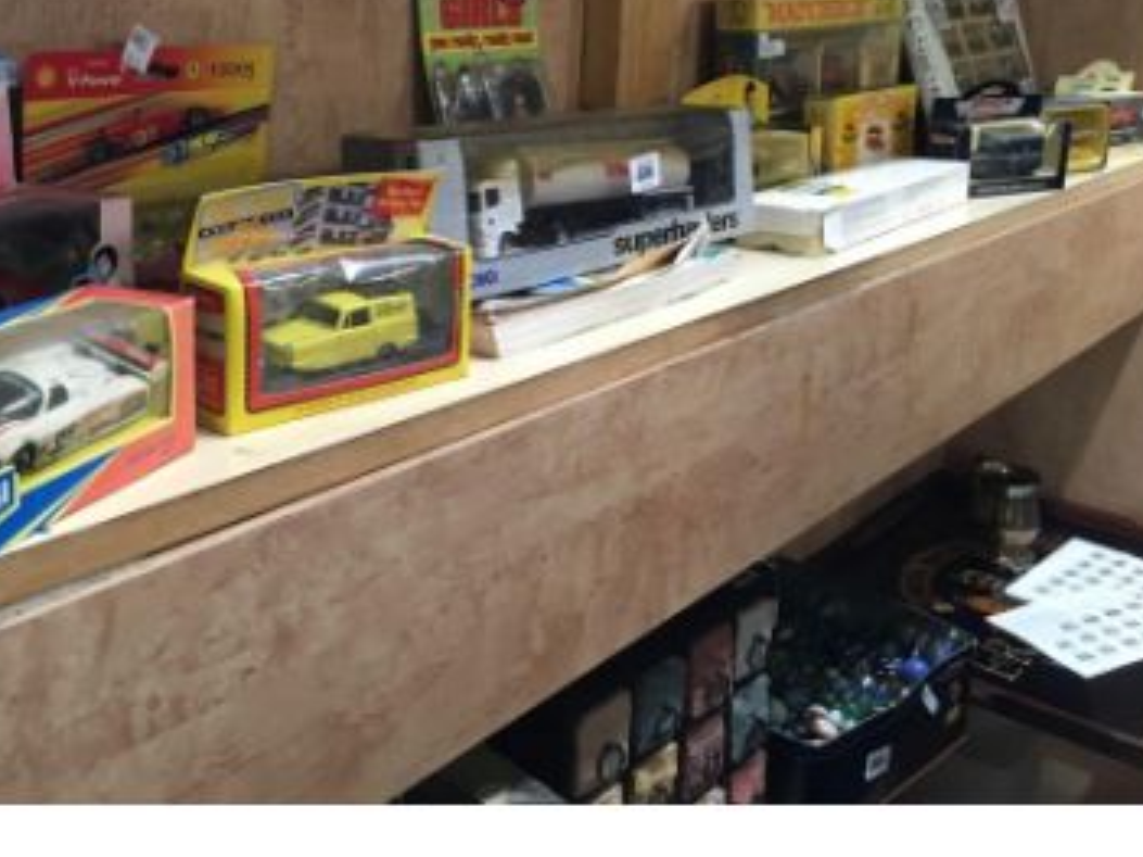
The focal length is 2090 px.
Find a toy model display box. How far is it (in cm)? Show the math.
Location: (578, 187)
Endpoints: (350, 167), (750, 177)
Size in pixels = √((750 - 350)² + (177 - 167)²) = 400 px
Real size ≈ 22.0 cm
Distance = focal length × real size / size in pixels = 2090 × 22.0 / 400 = 115.0 cm
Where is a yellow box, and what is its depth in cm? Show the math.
Location: (324, 298)
Endpoints: (197, 337), (470, 255)
Size in pixels = √((470 - 197)² + (337 - 255)²) = 285 px
Real size ≈ 13.0 cm
Distance = focal length × real size / size in pixels = 2090 × 13.0 / 285 = 95.3 cm
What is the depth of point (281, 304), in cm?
93.0
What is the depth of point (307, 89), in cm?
113.8
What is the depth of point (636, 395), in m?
1.053
